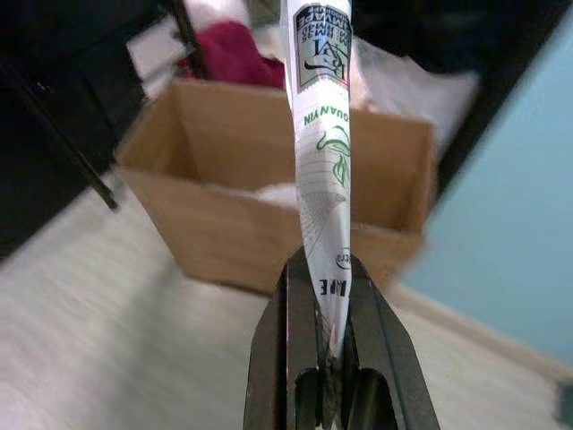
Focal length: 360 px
Measured from the camera, the surface at (455, 175) is 19 inches away.
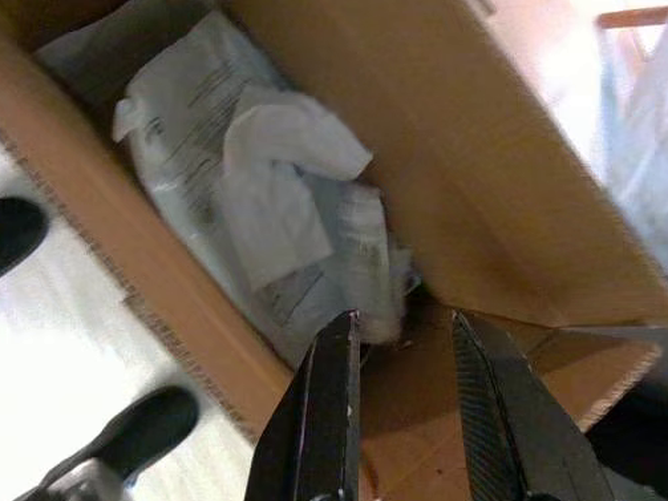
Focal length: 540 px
Measured from the camera, the surface at (371, 234) is 18 inches away.
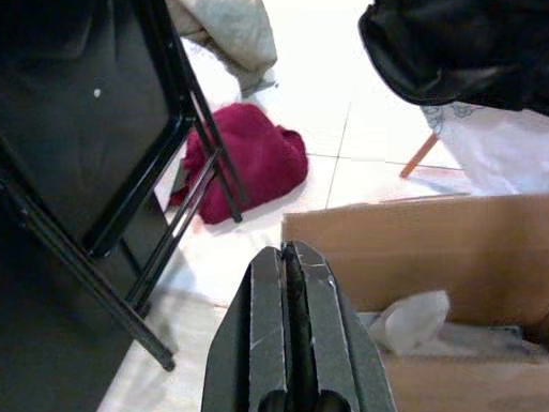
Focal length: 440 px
Measured from the camera, the surface at (15, 201) is 19 inches away.
